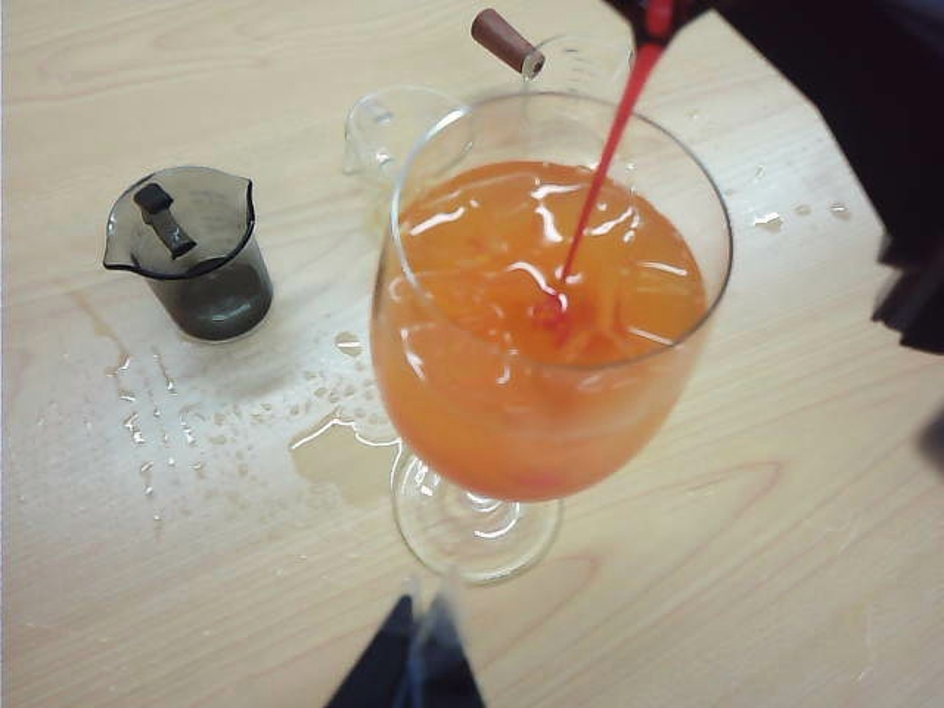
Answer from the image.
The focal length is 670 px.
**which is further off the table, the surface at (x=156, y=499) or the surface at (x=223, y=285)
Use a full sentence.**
The one that's higher is the surface at (x=223, y=285).

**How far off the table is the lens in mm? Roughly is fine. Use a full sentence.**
The camera is 297 mm above the table.

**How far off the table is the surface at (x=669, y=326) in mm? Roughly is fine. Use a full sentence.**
The surface at (x=669, y=326) is 179 mm above the table.

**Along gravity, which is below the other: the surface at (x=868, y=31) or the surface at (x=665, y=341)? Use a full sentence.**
Of the surface at (x=868, y=31) and the surface at (x=665, y=341), the surface at (x=665, y=341) is lower.

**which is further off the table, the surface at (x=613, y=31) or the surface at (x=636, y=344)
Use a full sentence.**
The one that's higher is the surface at (x=636, y=344).

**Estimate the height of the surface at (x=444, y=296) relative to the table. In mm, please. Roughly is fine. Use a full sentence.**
Relative to the table, the height of the surface at (x=444, y=296) is 177 mm.

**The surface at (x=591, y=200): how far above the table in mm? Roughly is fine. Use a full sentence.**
The surface at (x=591, y=200) is 181 mm above the table.

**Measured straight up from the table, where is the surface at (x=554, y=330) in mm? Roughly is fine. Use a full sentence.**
Measured up from the table, the surface at (x=554, y=330) is at 175 mm.

